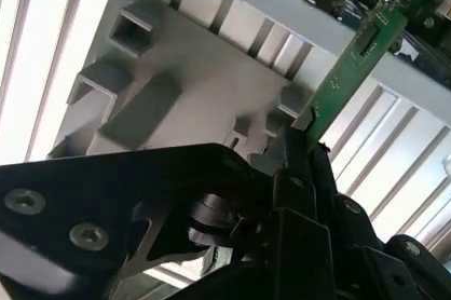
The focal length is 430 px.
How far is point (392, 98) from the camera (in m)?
0.402
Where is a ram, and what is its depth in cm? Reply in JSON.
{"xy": [354, 68], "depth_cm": 15.8}
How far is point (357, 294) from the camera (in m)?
0.098
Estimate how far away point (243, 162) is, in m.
0.121
